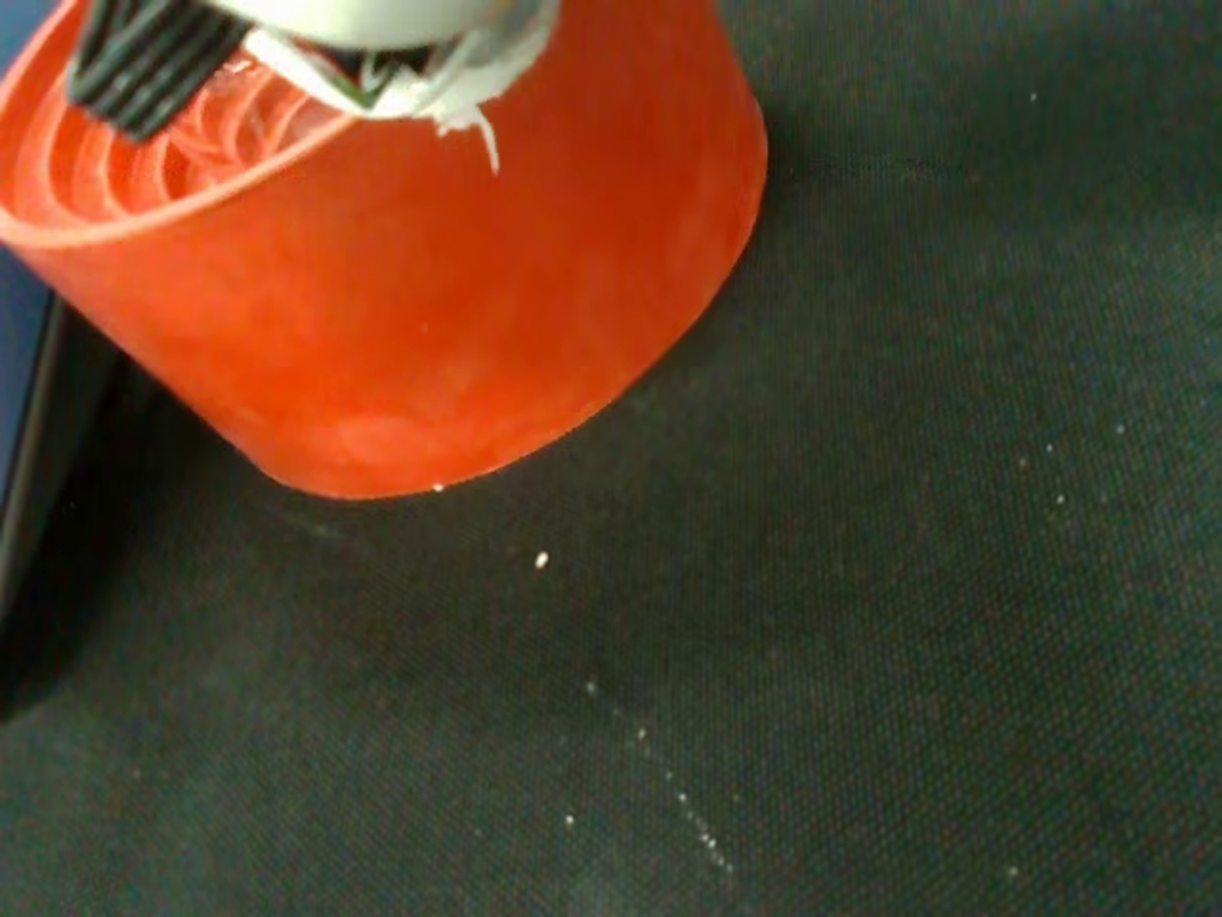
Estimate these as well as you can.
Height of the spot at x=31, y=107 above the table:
0.044 m
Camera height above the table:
0.099 m
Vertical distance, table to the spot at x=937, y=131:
0.000 m
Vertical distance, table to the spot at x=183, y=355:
0.029 m
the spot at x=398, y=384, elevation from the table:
0.018 m
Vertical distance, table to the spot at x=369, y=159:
0.043 m
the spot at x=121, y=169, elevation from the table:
0.035 m
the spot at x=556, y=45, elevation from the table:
0.040 m
